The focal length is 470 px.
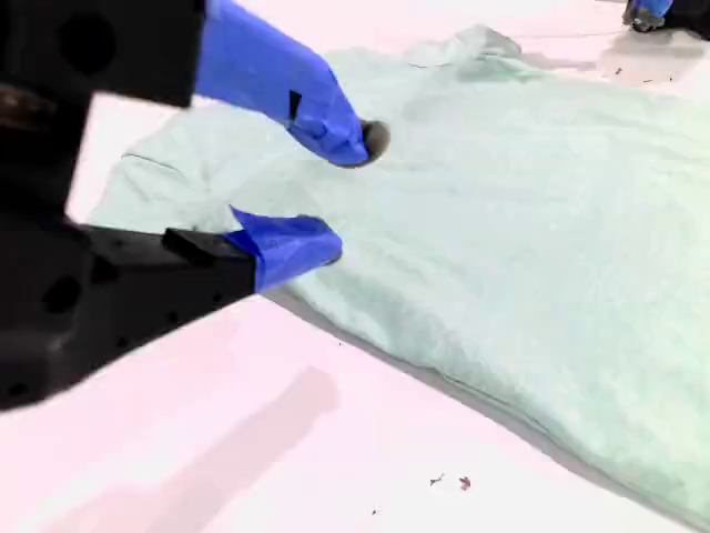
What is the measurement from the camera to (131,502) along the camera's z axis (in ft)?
0.387

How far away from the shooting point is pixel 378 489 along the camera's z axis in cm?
11.8

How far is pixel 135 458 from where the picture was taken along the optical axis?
12.6 cm

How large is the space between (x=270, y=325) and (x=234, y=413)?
0.034 meters

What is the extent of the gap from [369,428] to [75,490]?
0.240ft

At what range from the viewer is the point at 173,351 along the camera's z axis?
153 mm

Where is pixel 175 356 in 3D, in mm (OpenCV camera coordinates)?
(-64, 34, 151)

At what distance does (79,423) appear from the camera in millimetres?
134

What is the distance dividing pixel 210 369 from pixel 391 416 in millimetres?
58

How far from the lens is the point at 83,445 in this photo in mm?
129

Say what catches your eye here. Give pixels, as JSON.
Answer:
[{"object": "tshirt", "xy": [531, 222]}]

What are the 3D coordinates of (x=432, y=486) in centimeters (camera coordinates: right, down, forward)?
(1.3, 6.2, 11.8)

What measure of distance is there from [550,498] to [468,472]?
0.064 feet

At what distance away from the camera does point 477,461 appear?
0.123 m

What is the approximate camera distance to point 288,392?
0.140 m
